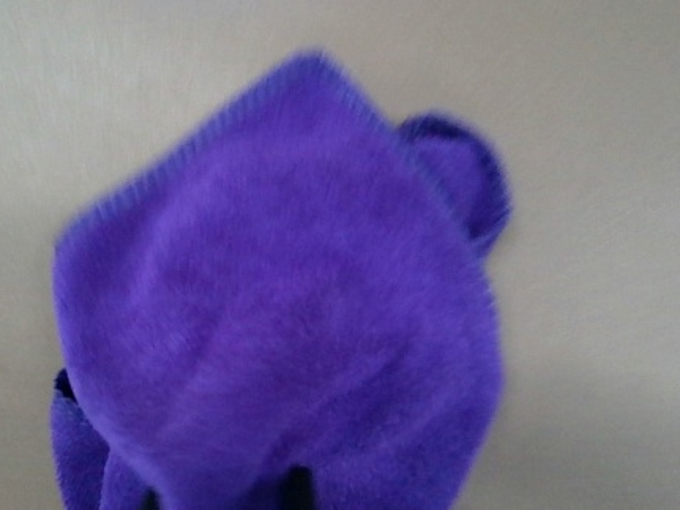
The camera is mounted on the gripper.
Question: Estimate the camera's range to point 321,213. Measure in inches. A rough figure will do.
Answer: The depth is 7 inches.

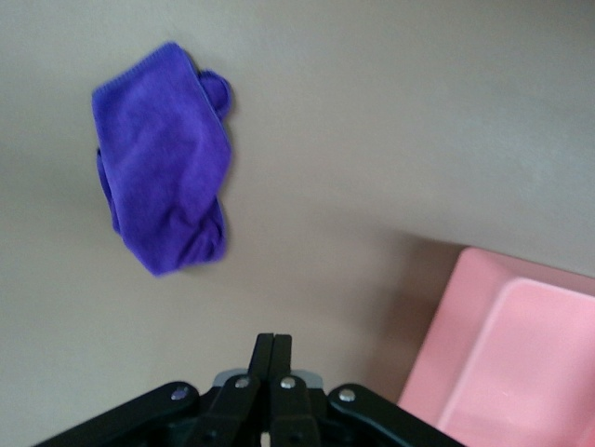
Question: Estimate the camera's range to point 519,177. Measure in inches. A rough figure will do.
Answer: The depth is 13 inches.

